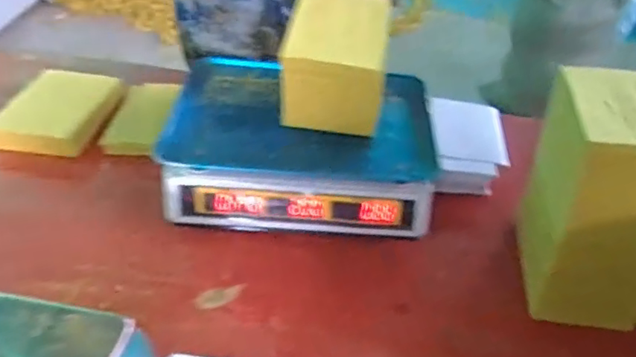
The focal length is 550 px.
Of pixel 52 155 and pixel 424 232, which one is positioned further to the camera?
pixel 52 155

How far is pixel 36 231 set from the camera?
2.242 ft

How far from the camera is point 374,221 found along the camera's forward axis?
66.1 centimetres

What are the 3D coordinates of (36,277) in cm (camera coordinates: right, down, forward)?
(-29.9, 10.5, 62.6)

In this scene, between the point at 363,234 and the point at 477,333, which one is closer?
the point at 477,333

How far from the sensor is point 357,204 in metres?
0.66

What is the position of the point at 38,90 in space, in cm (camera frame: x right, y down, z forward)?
(-38.8, -12.4, 80.9)

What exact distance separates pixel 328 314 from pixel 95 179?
1.212 feet

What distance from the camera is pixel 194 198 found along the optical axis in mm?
657

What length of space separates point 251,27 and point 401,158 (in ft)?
1.60

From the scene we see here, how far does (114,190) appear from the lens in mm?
736

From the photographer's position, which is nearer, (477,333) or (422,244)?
(477,333)

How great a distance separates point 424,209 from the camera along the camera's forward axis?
2.155 feet

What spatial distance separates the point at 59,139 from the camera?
77.4 cm

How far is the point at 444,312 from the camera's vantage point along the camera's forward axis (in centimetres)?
60.4

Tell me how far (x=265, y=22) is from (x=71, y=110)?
0.37 meters

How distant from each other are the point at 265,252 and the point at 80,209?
0.24 m

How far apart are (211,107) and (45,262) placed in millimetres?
254

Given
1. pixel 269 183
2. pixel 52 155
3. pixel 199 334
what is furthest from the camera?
pixel 52 155

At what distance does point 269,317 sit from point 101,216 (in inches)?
9.90

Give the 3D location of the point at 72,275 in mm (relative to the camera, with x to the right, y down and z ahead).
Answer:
(-264, 105, 629)

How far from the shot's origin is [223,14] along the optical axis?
1029 mm

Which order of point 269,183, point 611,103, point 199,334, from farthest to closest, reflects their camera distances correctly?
point 269,183
point 199,334
point 611,103
